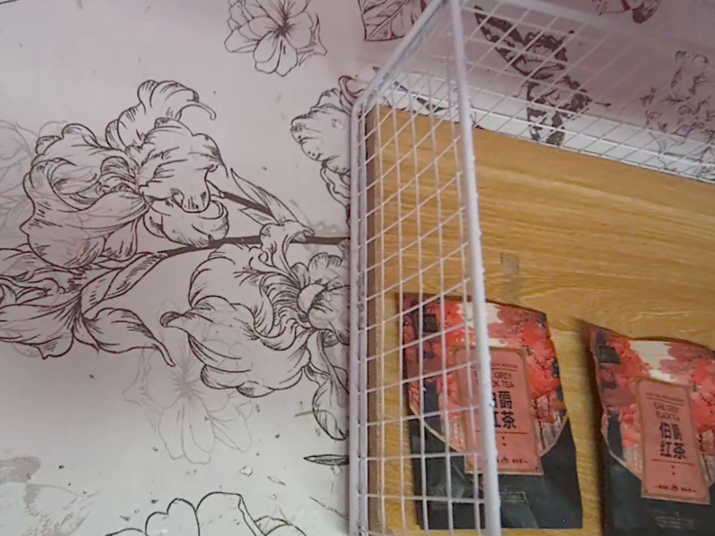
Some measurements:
Depth to the surface at (50, 122), please. Answer in inches. Just the number.
=> 8.9
Depth to the surface at (170, 50), please. Answer in inches. Just the number.
=> 10.4
Depth to the surface at (693, 123), please. Answer in inches. Just the number.
=> 16.2
